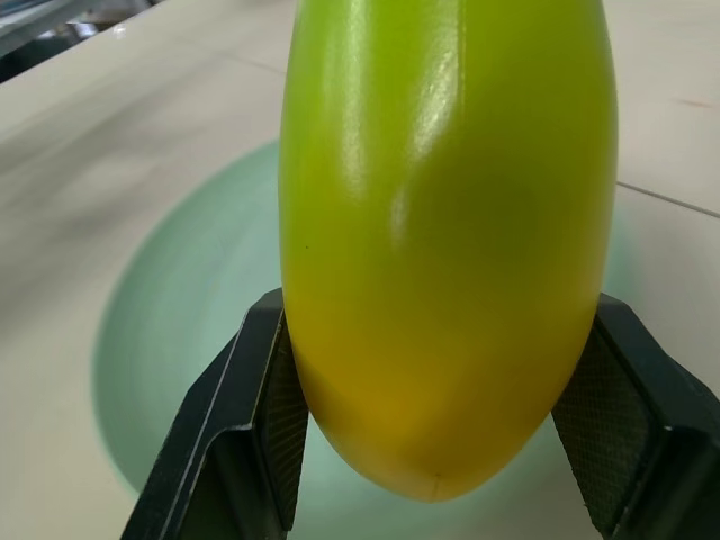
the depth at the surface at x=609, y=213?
6.1cm.
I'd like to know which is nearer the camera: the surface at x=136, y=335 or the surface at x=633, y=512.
The surface at x=633, y=512.
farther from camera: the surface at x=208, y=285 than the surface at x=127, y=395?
Yes.
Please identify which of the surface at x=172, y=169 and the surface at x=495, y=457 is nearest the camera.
The surface at x=495, y=457.
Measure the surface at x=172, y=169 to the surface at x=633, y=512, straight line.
29.3cm.
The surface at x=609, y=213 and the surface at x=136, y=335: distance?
17.9cm.
